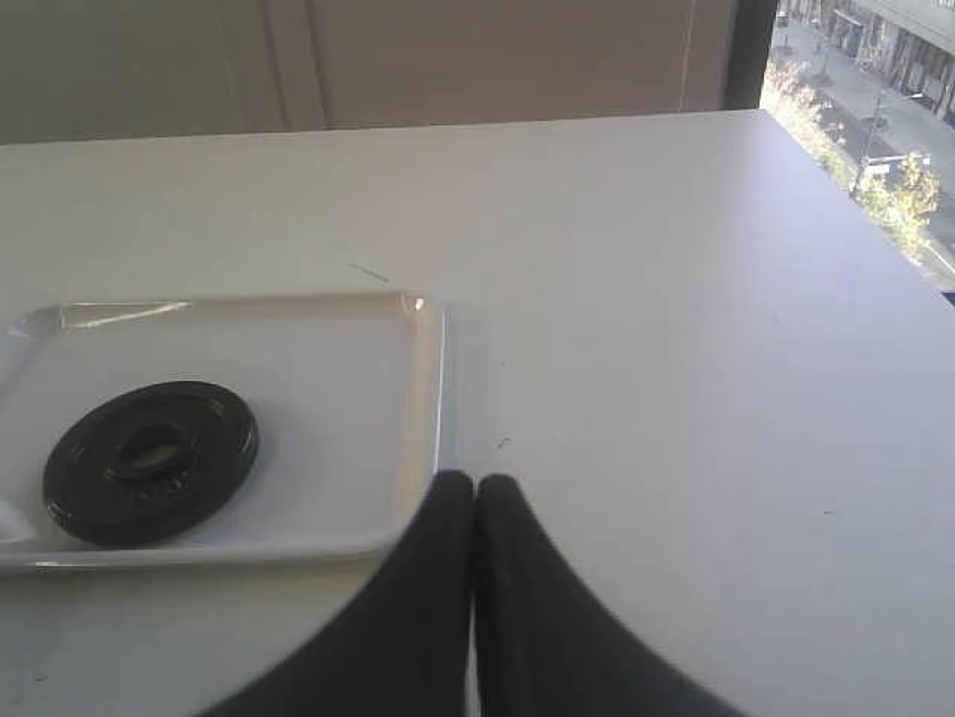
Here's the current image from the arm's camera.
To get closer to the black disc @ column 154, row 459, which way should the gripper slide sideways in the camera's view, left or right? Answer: left
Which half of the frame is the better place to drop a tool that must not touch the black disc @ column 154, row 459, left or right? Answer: right
